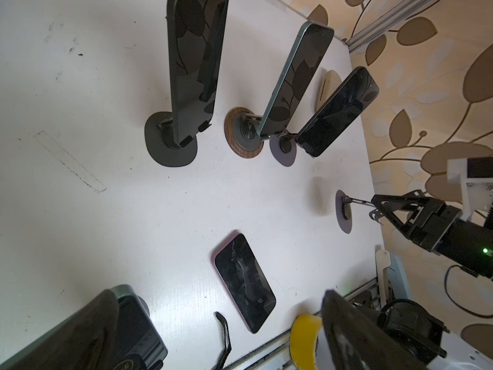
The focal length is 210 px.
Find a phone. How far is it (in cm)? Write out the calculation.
Pixel: (234, 260)
Opposite edges: (224, 242), (265, 320)
Size in pixels = √((265 - 224)² + (320 - 242)²) = 88 px
Actual size ≈ 14.6 cm
Distance = focal length × actual size / size in pixels = 210 × 14.6 / 88 = 34.8 cm
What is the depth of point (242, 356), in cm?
32.1
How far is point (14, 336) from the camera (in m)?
0.198
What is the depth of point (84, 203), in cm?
24.4
